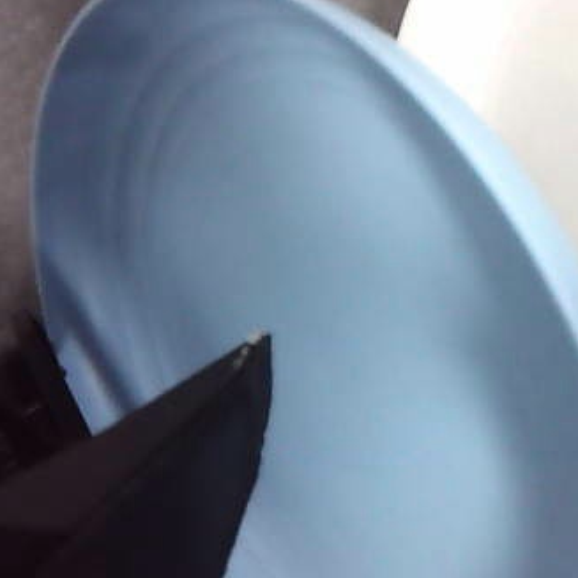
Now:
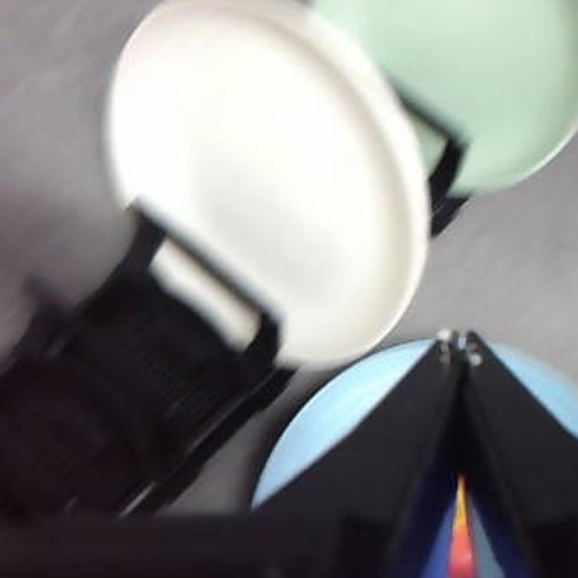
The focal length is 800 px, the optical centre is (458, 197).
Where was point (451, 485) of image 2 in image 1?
on the gripper
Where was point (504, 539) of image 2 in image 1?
on the gripper
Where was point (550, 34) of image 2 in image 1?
out of view
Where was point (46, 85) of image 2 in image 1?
out of view
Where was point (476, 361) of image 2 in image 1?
on the gripper
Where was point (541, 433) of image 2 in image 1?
on the gripper
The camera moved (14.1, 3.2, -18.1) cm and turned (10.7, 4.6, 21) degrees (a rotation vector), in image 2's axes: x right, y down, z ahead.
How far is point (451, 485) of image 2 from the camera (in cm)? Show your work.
Match in image 1: it moves with the camera, so can't triangulate
Depth by eye ≈ 11.4 cm
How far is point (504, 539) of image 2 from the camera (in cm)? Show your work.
Match in image 1: it moves with the camera, so can't triangulate
Depth by eye ≈ 8.5 cm
